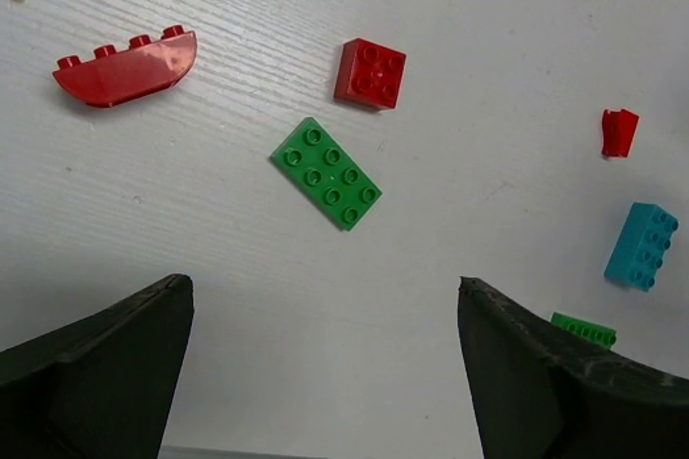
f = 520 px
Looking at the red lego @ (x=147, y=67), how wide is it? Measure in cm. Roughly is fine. 2 cm.
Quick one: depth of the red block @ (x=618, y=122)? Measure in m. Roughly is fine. 0.37 m.
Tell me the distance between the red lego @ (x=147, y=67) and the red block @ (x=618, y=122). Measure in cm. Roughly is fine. 32 cm.
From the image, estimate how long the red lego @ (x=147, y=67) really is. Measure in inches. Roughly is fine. 2 in.
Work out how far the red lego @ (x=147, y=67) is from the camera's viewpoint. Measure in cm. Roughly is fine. 23 cm.
